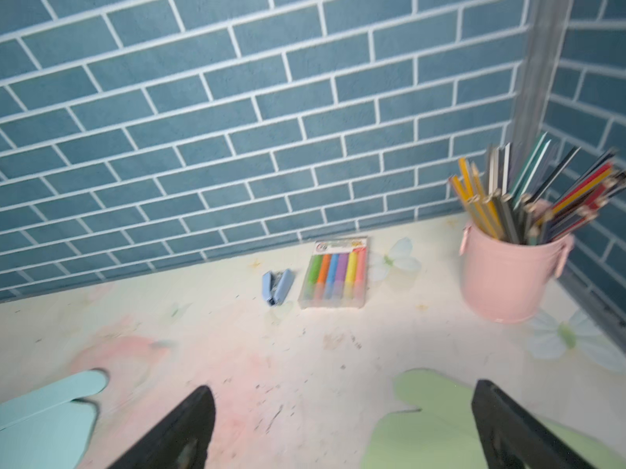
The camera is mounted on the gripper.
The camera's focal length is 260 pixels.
[request] Find the distance between the point at (406, 320) and the camera. Measure in centimeters. Roughly is fine.
[reply] 34 centimeters
[request] Find the distance between the point at (71, 61) and the camera. Measure in centimeters. Roughly is fine.
[reply] 43 centimeters
[request] Find the distance between the point at (303, 103) and the camera. Measure in centimeters. Roughly is fine.
[reply] 44 centimeters
[request] Find the distance between the point at (271, 274) and the camera. Measure in centimeters. Roughly is fine.
[reply] 45 centimeters
[request] Find the distance between the point at (109, 74) and the camera. Measure in centimeters. Roughly is fine.
[reply] 43 centimeters
[request] Find the distance between the point at (384, 162) and the camera. Measure in centimeters. Roughly is fine.
[reply] 48 centimeters
[request] Would the point at (50, 208) be more than 90 centimeters from the camera in this shot? (yes/no)
[reply] no
